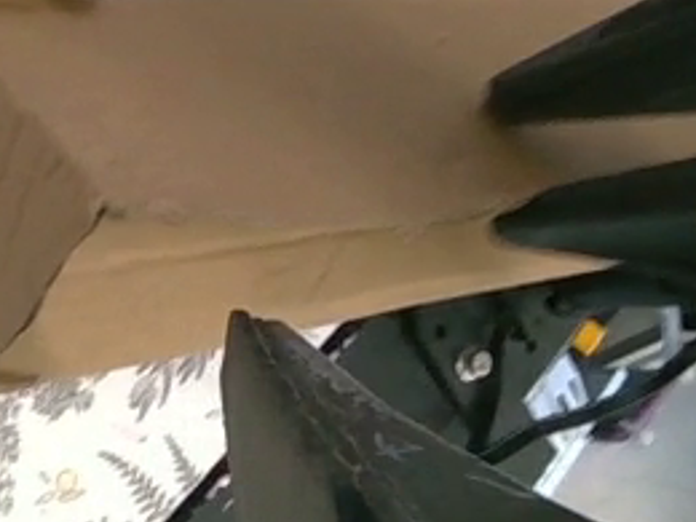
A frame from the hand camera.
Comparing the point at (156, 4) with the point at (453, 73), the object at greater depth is the point at (453, 73).
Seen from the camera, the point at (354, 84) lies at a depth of 20 cm.
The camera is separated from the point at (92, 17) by 18 cm.
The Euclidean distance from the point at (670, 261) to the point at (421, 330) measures 29 cm.
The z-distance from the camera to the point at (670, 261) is 21 cm.
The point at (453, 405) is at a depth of 51 cm.
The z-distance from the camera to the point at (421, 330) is 49 cm.
